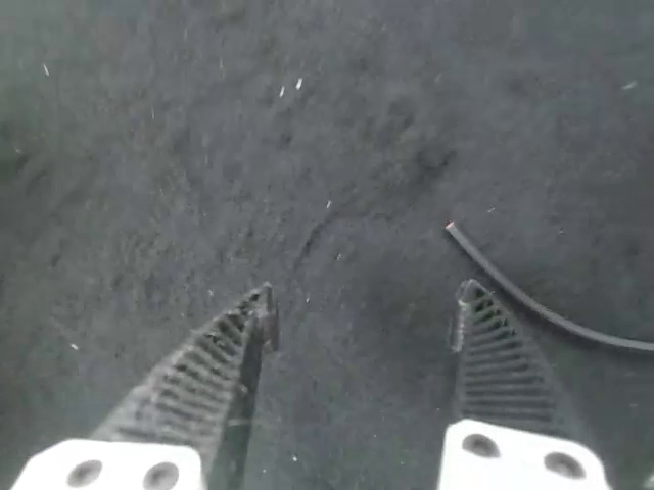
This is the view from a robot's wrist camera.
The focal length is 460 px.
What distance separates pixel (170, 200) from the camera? 169 millimetres
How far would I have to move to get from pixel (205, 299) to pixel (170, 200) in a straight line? 38 millimetres
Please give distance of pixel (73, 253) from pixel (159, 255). 31 millimetres
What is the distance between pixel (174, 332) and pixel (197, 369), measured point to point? 77 millimetres
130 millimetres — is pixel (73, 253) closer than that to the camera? no
